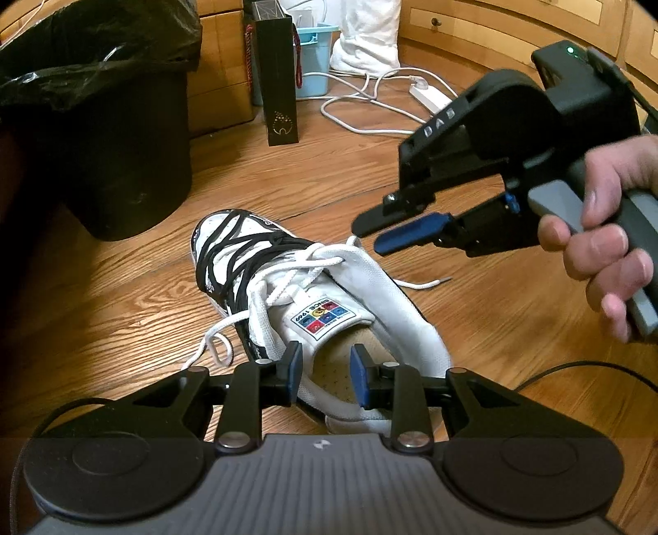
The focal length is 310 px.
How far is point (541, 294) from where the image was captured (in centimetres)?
29.2

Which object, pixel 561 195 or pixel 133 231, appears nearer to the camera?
pixel 561 195

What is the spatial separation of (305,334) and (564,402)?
0.262m

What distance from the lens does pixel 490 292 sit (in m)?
0.295

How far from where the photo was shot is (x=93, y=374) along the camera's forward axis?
0.755 ft

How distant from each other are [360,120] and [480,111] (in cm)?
48.9

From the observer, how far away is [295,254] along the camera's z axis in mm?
204

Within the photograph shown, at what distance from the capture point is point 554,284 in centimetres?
30.0

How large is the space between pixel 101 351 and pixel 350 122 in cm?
54.2

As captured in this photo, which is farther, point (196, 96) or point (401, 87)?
point (401, 87)

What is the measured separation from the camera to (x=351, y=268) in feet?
0.602

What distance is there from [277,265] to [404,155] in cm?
10.4

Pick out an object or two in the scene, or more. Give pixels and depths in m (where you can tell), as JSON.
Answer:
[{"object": "power strip", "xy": [428, 95], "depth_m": 0.600}, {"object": "blue tub", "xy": [313, 62], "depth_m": 0.542}, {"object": "black bin", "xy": [95, 124], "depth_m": 0.204}, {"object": "black gift bag", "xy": [276, 74], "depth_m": 0.374}, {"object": "white shoe", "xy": [329, 296], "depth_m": 0.189}, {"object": "black cord", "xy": [577, 364]}]

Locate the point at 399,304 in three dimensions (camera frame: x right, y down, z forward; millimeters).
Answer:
(43, 16, 174)

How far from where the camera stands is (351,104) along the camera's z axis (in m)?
0.596

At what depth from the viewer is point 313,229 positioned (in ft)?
1.145

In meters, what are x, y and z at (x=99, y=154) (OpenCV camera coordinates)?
(-0.232, -0.126, 0.235)

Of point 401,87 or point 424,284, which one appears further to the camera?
point 401,87
